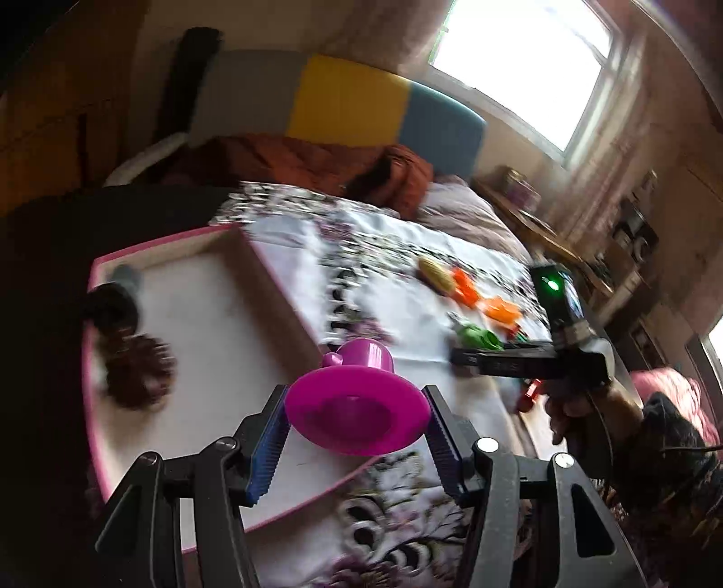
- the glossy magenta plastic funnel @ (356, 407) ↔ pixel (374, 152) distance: 82 cm
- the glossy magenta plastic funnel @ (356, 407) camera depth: 10 cm
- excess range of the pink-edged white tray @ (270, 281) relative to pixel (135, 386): 12 cm
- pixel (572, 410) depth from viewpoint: 18 cm
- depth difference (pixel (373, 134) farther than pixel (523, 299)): 33 cm
